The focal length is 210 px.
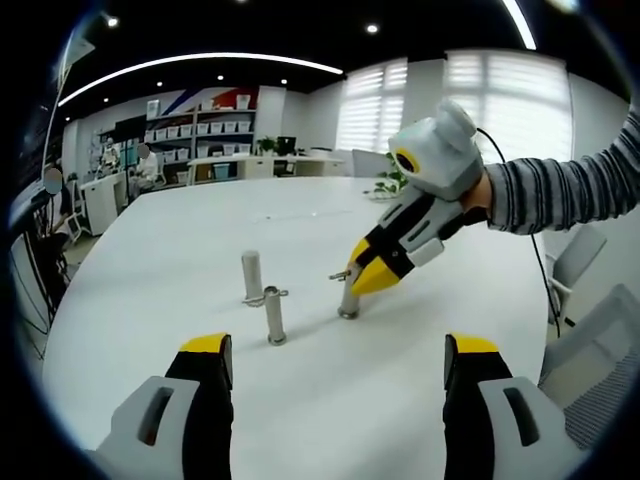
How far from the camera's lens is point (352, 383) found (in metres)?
0.155

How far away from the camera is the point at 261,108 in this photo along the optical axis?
413.5 cm

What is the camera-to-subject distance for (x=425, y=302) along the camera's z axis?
266 millimetres

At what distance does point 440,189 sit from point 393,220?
0.217 feet

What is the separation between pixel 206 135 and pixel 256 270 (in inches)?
200.04

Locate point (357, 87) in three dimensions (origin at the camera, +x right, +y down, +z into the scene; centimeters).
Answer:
(47.1, -304.5, 326.7)

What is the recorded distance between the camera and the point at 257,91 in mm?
3931

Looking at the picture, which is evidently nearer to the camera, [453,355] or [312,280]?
[453,355]

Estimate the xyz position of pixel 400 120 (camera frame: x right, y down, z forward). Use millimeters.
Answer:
(1009, -1862, 2673)

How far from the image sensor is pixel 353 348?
0.632 feet

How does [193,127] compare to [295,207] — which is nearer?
[295,207]

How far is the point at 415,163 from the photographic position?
15.8 centimetres

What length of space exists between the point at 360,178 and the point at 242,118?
4.250 meters

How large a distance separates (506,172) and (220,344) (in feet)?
0.843

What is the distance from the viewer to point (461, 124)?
0.396 ft

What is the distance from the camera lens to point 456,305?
260mm

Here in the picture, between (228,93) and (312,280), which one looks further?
(228,93)
